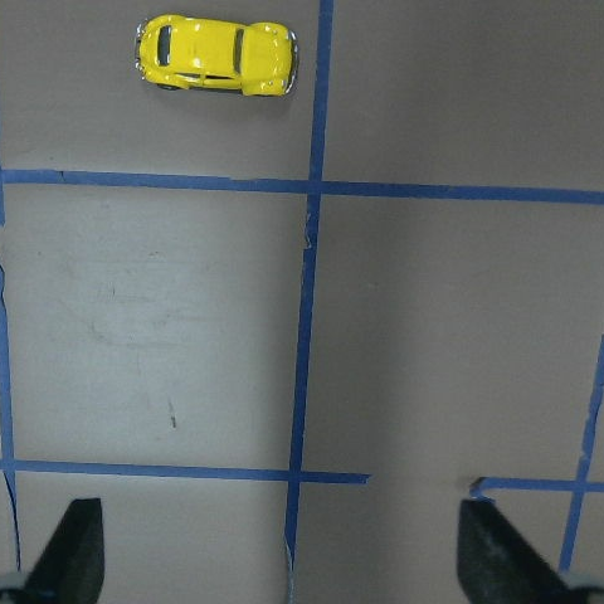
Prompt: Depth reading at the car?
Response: Its depth is about 390mm.

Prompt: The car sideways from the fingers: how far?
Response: 46mm to the left, roughly.

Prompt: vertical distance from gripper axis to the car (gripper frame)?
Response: Looks like 198mm up.

